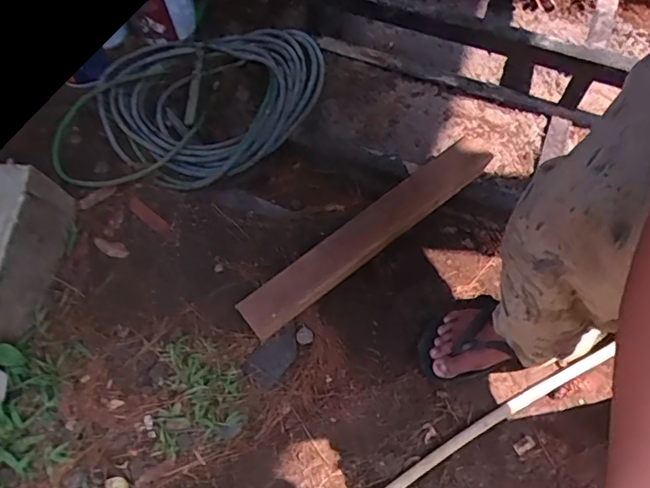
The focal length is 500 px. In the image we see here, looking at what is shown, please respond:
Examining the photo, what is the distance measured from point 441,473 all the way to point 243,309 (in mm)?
390

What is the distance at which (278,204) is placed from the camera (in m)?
0.98

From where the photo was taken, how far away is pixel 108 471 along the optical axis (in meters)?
0.75

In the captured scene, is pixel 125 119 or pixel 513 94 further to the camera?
pixel 125 119

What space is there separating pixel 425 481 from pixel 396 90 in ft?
2.41

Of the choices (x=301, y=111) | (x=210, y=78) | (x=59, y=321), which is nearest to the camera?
(x=59, y=321)

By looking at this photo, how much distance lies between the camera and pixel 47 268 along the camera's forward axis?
2.843 ft

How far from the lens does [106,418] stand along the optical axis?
0.78 metres

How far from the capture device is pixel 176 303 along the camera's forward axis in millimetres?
869

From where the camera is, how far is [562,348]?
677mm

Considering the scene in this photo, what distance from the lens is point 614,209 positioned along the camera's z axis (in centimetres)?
40.7

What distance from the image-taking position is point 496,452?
75.0cm

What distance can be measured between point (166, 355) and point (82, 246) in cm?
27.9

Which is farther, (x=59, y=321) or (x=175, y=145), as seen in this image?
(x=175, y=145)

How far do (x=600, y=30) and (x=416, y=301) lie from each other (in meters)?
0.61

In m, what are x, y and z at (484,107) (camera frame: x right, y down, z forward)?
(0.322, -0.274, 1.011)

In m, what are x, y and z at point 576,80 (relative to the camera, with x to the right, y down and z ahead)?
(0.469, -0.304, 0.936)

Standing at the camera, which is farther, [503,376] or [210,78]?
[210,78]

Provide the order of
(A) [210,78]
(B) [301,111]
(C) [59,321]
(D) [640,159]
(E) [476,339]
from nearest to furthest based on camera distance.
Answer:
(D) [640,159]
(E) [476,339]
(C) [59,321]
(B) [301,111]
(A) [210,78]

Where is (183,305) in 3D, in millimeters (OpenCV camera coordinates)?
(-244, 107, 867)

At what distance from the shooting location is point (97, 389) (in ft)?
2.65

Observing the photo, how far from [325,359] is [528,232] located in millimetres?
430

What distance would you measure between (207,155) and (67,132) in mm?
316
